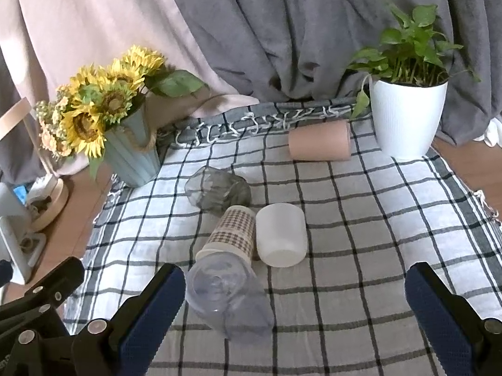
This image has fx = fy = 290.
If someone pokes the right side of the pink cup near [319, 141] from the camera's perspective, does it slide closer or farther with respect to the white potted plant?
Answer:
Farther.
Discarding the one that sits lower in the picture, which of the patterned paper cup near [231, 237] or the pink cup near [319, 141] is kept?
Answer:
The pink cup.
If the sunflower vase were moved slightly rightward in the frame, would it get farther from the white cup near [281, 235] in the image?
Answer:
No.
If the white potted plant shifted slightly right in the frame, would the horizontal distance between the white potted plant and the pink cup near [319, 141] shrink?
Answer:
No.
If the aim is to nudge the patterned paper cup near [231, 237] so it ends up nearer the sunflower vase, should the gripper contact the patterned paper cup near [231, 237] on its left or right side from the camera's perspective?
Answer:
Right.
